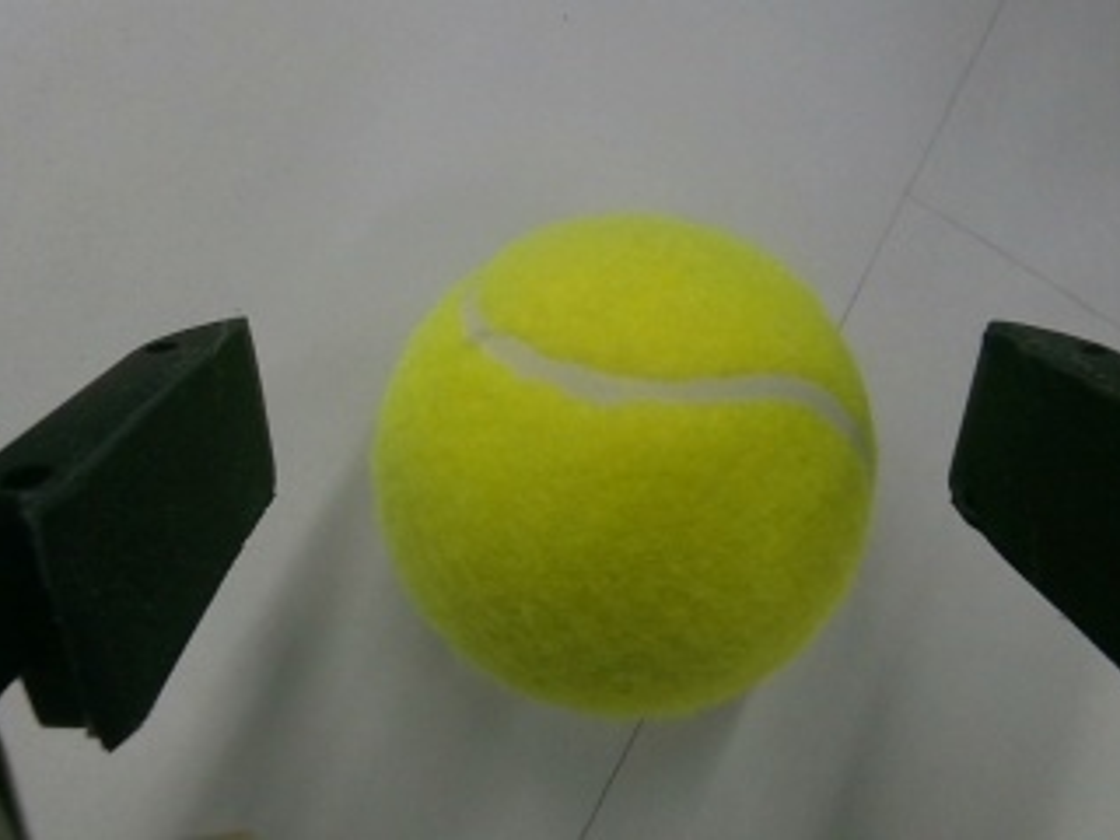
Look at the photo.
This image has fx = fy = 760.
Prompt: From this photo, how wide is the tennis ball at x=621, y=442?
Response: Probably around 5.8 cm.

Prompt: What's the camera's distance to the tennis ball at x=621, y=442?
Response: 7.3 cm or so.

